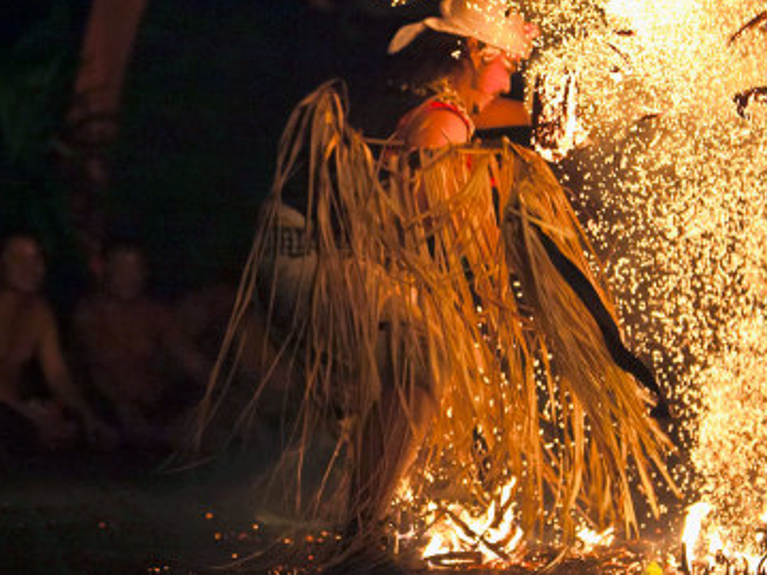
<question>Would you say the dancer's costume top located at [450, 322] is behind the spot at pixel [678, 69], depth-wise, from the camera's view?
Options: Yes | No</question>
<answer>No</answer>
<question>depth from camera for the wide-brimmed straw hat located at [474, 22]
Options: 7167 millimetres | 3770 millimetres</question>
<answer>3770 millimetres</answer>
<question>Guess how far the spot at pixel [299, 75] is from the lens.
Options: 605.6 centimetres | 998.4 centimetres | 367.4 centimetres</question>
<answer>367.4 centimetres</answer>
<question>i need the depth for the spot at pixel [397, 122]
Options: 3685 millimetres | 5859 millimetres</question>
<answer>3685 millimetres</answer>
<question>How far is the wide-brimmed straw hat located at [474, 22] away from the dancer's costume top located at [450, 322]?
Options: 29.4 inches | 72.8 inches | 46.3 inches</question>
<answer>29.4 inches</answer>
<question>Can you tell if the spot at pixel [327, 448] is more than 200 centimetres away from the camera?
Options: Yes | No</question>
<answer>Yes</answer>
